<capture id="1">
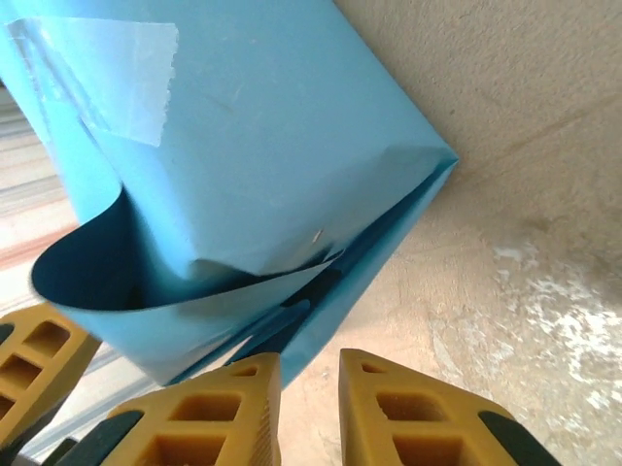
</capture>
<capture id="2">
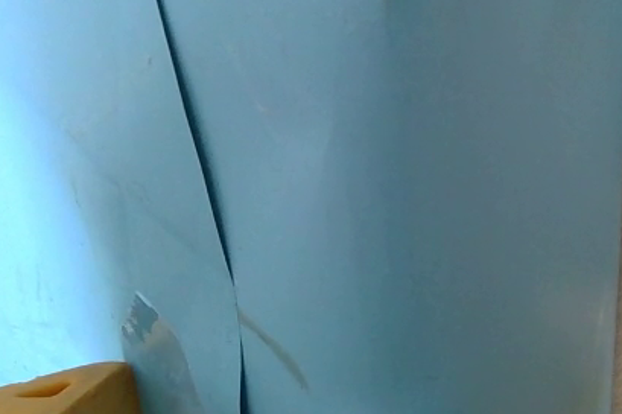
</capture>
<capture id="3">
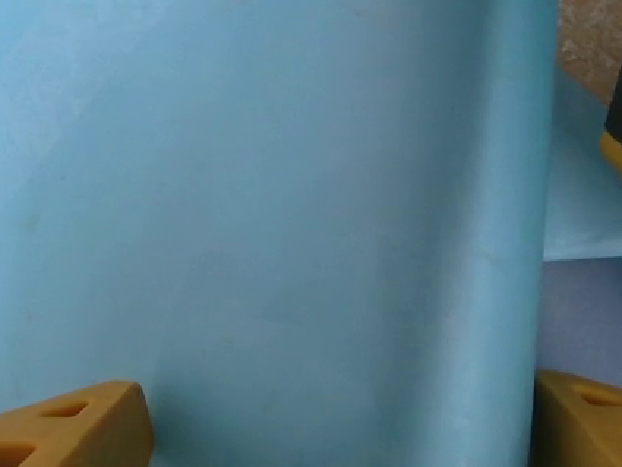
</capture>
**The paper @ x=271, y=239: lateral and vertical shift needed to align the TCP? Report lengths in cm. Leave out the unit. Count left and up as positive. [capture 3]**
+0.9, +2.5

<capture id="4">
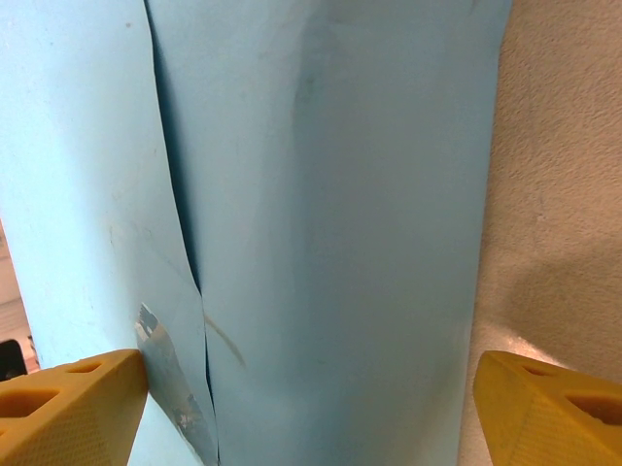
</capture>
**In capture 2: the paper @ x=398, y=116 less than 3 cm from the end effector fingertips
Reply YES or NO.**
NO

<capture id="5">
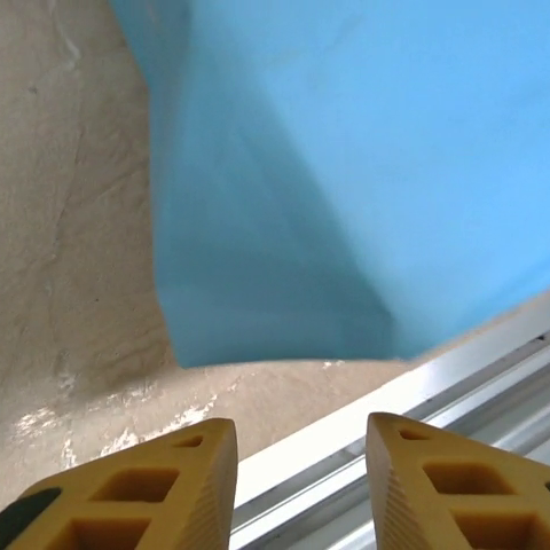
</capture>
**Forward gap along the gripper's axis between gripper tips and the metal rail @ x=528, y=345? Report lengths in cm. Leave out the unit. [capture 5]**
9.9

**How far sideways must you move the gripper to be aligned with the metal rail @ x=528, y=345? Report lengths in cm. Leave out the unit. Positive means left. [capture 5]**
-10.5

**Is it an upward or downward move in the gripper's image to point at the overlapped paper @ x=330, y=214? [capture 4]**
up

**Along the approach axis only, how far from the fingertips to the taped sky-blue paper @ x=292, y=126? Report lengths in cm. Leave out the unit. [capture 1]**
1.6

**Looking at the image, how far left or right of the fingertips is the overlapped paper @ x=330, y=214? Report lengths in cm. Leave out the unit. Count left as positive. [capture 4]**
-0.3

